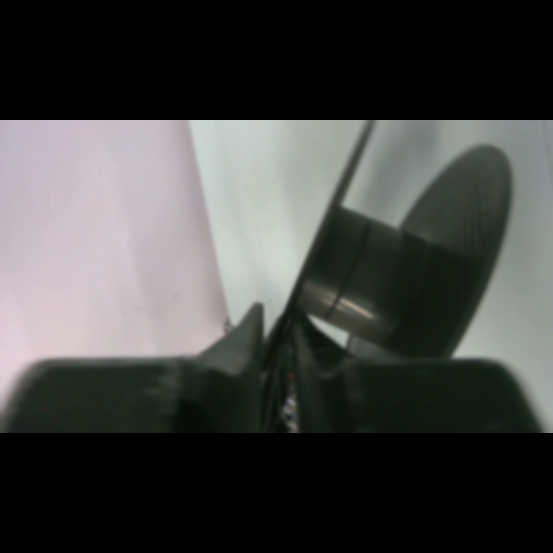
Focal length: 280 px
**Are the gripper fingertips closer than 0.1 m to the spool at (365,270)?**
yes

